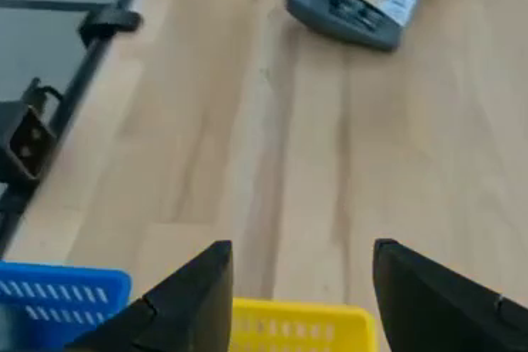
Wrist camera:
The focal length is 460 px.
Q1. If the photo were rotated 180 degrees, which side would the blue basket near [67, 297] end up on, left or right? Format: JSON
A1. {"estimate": "right"}

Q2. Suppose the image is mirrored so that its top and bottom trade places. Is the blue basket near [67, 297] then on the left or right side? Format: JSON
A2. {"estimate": "left"}

